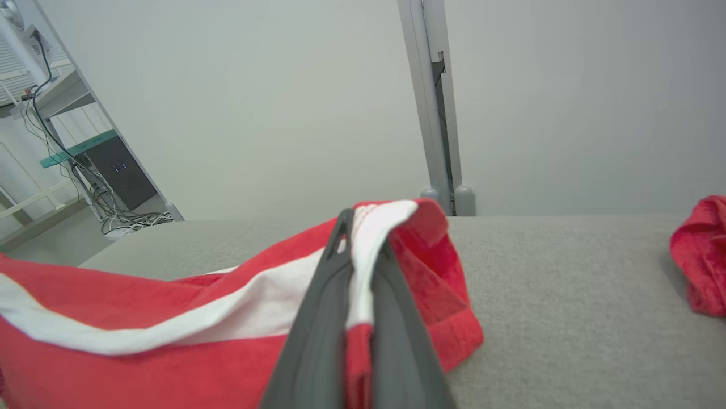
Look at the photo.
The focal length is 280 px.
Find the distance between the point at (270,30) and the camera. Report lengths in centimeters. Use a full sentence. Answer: In this image, the depth of the point at (270,30) is roughly 55.3 cm.
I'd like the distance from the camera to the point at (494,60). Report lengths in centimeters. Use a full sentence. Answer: The distance between the lens and the point at (494,60) is 44.8 cm.
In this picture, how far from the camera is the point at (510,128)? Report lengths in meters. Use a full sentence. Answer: From the viewpoint of this photo, the point at (510,128) is 0.493 m away.
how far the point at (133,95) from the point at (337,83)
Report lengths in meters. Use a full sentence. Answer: The vector from the point at (133,95) to the point at (337,83) has a length of 0.674 m.
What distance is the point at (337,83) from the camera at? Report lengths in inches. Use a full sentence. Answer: From the viewpoint of this photo, the point at (337,83) is 22.1 in away.
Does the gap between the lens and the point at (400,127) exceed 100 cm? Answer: nope
